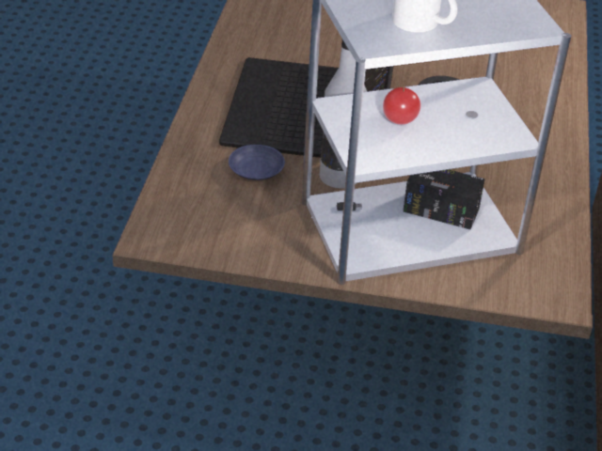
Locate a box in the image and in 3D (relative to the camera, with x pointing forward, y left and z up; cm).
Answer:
(444, 196), at (207.4, -25.1, 5.0)

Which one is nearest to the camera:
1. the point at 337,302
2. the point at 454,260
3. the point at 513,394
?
the point at 454,260

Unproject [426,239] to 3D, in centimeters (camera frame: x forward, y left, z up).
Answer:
(207.5, -22.0, -2.4)

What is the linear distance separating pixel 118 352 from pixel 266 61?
0.749m

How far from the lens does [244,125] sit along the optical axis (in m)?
2.316

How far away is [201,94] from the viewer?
2413 millimetres

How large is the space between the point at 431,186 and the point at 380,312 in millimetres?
804

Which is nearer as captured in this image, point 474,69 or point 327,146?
point 327,146

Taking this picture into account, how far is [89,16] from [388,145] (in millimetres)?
2125

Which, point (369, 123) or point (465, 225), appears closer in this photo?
point (369, 123)

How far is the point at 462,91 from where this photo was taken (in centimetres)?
205.1

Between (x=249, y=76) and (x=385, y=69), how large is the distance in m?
0.344

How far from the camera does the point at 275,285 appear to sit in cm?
201.2

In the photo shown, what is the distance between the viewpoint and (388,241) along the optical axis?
2.065 m

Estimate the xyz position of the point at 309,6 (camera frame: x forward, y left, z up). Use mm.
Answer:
(2702, -20, 501)

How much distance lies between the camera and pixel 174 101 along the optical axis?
346.4cm

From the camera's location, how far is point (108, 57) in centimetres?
362.6

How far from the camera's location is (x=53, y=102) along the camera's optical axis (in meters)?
3.431
